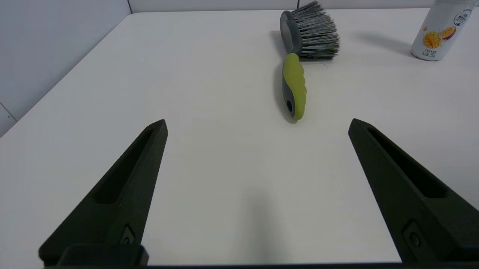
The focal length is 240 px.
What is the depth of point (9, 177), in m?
0.227
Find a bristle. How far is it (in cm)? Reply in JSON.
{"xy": [315, 22], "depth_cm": 38.5}
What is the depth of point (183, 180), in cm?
22.2
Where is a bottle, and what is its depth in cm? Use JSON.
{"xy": [448, 16], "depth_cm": 34.0}
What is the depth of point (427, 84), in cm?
33.4
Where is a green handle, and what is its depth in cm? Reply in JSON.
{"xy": [293, 71], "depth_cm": 30.5}
